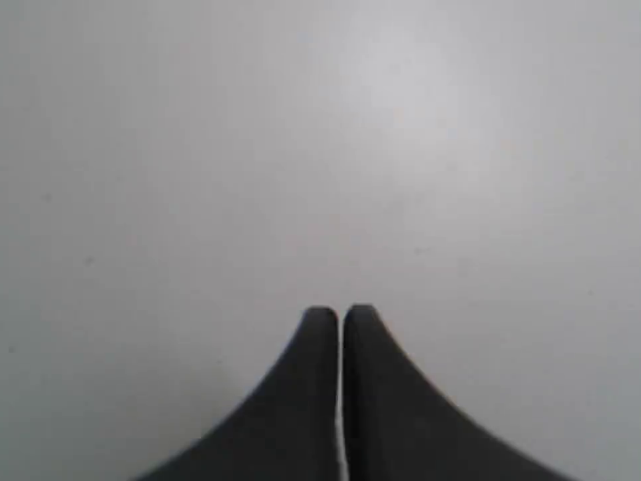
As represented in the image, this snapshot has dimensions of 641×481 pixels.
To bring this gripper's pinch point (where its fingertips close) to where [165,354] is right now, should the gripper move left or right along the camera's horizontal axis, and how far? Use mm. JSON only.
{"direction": "left", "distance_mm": 51}

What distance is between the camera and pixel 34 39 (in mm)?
186

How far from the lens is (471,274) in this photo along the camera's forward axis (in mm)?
191

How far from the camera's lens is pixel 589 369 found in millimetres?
192

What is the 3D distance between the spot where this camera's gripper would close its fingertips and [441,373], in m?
0.077

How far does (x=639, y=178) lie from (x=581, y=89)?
3.5 centimetres

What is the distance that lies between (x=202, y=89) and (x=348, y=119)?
4.7 cm

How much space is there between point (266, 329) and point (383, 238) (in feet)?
0.151

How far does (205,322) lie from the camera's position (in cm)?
18.7

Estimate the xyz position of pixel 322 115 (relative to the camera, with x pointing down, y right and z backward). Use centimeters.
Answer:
(-4.0, 0.1, -19.0)

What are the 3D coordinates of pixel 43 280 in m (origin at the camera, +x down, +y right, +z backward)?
(0.012, -0.083, -0.185)

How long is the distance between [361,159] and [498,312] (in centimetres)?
6.5

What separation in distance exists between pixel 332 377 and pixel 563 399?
127 millimetres

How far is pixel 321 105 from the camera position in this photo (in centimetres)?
19.0

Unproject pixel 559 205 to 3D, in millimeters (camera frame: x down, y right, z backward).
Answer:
(-11, 77, -193)

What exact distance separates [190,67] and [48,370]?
0.101 m

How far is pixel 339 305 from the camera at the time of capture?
189mm

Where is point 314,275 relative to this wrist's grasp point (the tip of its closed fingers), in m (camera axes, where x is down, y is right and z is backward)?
(-0.011, -0.006, -0.066)

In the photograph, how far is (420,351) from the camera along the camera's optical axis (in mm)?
189

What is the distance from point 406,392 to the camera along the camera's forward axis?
0.276ft

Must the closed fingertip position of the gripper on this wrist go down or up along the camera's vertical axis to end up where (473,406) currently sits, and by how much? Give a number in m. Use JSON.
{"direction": "down", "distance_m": 0.029}

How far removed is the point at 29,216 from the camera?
7.28 inches
